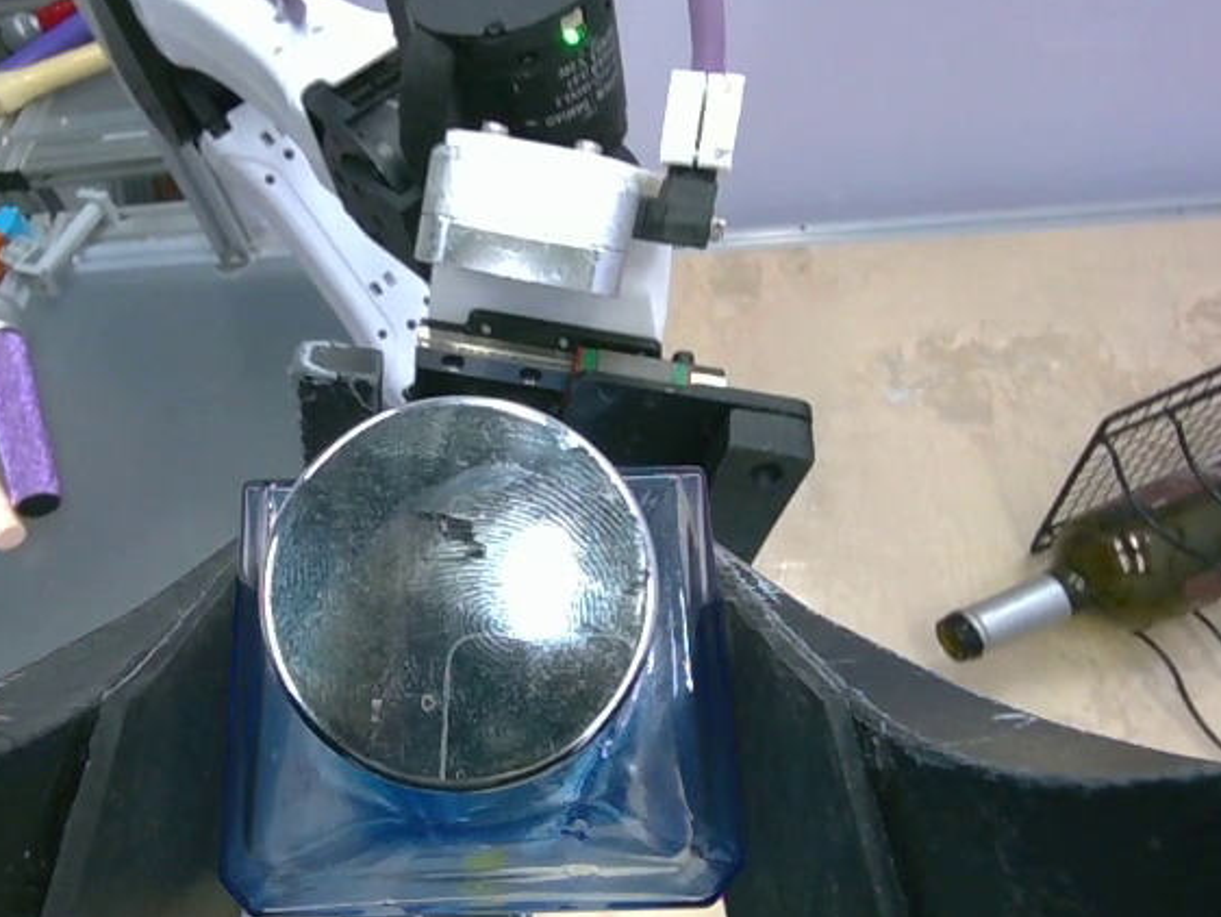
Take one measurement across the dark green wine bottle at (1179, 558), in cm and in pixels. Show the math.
Real size ≈ 7.2 cm
Edge pixels: (1147, 484), (1201, 608)
Size in pixels = √((1201 − 1147)² + (608 − 484)²) = 135 px
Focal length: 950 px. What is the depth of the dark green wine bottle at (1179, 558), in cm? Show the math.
Distance from the camera = focal length × real size ÷ size in pixels = 950 × 7.2 ÷ 135 = 50.7 cm
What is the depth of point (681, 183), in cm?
18.7
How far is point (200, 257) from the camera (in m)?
0.898
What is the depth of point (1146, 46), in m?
0.683
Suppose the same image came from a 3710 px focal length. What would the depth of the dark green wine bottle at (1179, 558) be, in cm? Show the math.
Distance from the camera = focal length × real size ÷ size in pixels = 3710 × 7.2 ÷ 135 = 197.9 cm
